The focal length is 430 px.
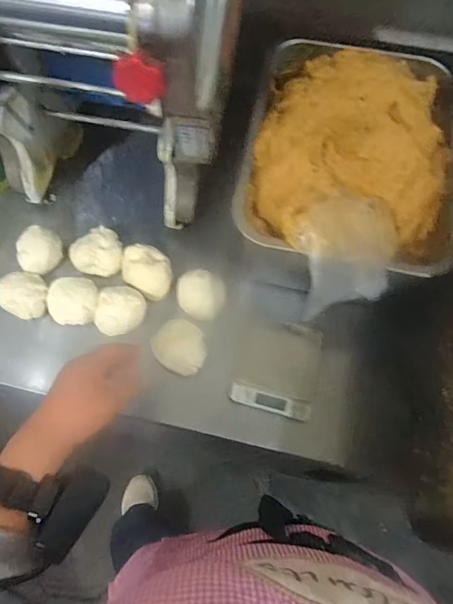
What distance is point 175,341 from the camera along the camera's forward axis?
1.870 ft

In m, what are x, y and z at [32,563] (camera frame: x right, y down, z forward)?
(-0.144, 0.194, 0.303)

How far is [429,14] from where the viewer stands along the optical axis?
2.700 ft

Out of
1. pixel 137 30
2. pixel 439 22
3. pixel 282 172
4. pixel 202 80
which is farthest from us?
pixel 439 22

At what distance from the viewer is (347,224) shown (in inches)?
19.42

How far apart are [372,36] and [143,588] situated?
3.365ft

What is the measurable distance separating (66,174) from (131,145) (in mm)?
121

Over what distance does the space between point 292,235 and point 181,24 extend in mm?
230

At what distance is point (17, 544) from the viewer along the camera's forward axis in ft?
1.014

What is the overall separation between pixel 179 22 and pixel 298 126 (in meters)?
0.232

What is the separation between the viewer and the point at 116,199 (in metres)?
0.678

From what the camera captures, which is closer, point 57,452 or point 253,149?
point 57,452

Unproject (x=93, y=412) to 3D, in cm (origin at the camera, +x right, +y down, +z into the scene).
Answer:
(-12.2, 10.0, 37.9)

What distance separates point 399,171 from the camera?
530mm

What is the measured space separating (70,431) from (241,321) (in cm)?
34.1

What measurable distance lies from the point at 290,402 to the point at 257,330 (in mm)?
128

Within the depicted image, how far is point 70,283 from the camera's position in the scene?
583 mm

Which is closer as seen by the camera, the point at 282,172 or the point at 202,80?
the point at 202,80

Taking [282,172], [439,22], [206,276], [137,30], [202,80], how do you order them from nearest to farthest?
[137,30]
[202,80]
[282,172]
[206,276]
[439,22]

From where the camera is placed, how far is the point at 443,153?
21.69 inches

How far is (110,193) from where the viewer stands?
26.94 inches

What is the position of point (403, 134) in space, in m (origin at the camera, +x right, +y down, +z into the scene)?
(0.210, -0.201, 0.532)

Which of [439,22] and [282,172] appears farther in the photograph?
[439,22]
